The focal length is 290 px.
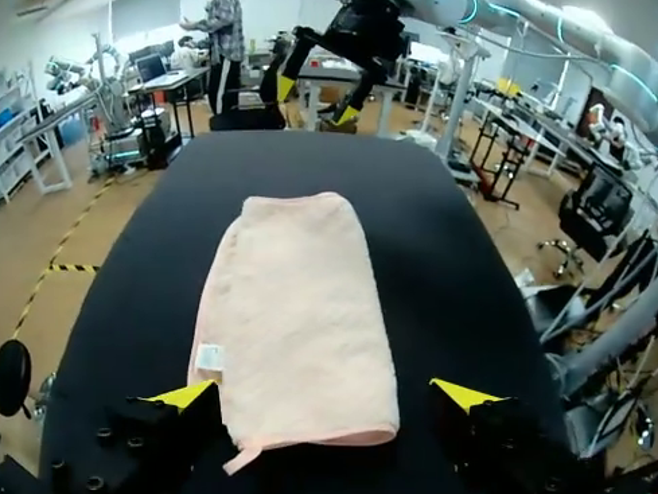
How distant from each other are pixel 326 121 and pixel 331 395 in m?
2.17

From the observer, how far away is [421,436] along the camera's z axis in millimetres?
230

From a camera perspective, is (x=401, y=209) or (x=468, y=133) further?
(x=468, y=133)

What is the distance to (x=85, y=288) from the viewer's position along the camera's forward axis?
1.10 meters

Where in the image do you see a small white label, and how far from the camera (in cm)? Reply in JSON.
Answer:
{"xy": [210, 357], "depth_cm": 25.1}

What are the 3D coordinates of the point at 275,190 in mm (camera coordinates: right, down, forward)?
(-97, -104, 509)

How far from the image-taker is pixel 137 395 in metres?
0.22

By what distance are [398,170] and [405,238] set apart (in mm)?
243

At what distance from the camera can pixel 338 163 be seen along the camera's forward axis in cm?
61.2

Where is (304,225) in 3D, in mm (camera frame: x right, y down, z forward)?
(-33, -30, 395)

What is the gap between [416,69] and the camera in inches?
117.26

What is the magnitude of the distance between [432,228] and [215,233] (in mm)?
361

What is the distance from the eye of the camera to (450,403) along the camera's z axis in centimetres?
8.4

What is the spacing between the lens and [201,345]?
264 millimetres

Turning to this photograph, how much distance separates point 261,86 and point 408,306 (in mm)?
1958

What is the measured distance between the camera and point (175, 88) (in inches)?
62.38

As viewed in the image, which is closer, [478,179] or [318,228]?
[318,228]

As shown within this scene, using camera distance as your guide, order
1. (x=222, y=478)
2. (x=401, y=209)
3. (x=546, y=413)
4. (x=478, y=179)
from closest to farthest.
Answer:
(x=222, y=478) < (x=546, y=413) < (x=401, y=209) < (x=478, y=179)
